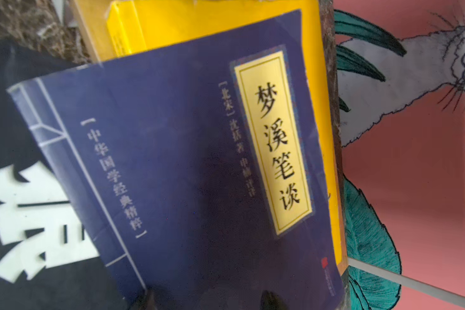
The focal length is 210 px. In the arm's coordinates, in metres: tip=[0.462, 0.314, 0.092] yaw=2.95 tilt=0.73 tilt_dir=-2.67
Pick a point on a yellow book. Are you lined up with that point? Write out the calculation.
Yellow book: pixel (201, 20)
Going straight down, the gripper lands at: (188, 292)
Gap right in the picture ≈ 0.009 m
Gap up in the picture ≈ 0.124 m
Picture right, in the arm's axes = (cos(yaw), sin(yaw)) = (cos(2.95), sin(2.95)) = (-0.982, 0.190)
Picture up, in the arm's axes = (-sin(yaw), cos(yaw)) = (-0.190, -0.982)
Move = gap right × picture right + gap up × picture up = 0.009 × (-0.982, 0.190) + 0.124 × (-0.190, -0.982) = (-0.032, -0.120) m
Target = tip + move = (0.462, 0.314) + (-0.032, -0.120) = (0.430, 0.194) m
Length of the move = √((-0.032)² + (-0.120)²) = 0.124 m
Lined up (within 0.02 m)? 0.124 ≥ 0.02, so no
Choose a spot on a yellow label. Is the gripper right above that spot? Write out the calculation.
Yellow label: pixel (274, 144)
Going straight down, the gripper lands at: (188, 292)
Gap right in the picture ≈ 0.052 m
Gap up in the picture ≈ 0.069 m
Picture right, in the arm's axes = (cos(yaw), sin(yaw)) = (cos(2.95), sin(2.95)) = (-0.982, 0.190)
Picture up, in the arm's axes = (-sin(yaw), cos(yaw)) = (-0.190, -0.982)
Move = gap right × picture right + gap up × picture up = 0.052 × (-0.982, 0.190) + 0.069 × (-0.190, -0.982) = (-0.064, -0.058) m
Target = tip + move = (0.462, 0.314) + (-0.064, -0.058) = (0.398, 0.256) m
Length of the move = √((-0.064)² + (-0.058)²) = 0.086 m
Lined up (within 0.02 m)? 0.086 ≥ 0.02, so no
